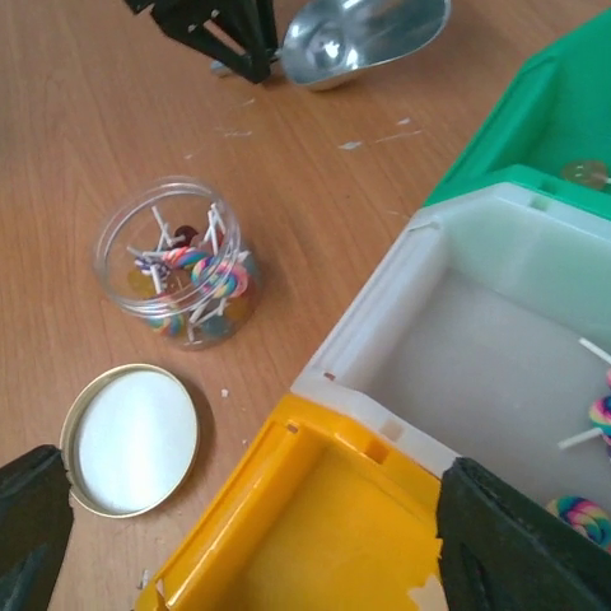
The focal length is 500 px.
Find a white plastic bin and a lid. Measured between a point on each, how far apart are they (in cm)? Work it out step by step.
White plastic bin: at (453, 355), depth ≈ 26.0 cm
Lid: at (129, 442), depth ≈ 29.0 cm
Offset in the image plane ≈ 18.5 cm
Depth offset = 29.0 − 26.0 = 3.0 cm
Straight-line distance = √(offset in the image plane² + depth offset²) = √(18.5² + 3.0²) = 18.7 cm
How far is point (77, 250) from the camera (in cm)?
36.5
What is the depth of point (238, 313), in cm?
29.2
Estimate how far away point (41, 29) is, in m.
0.504
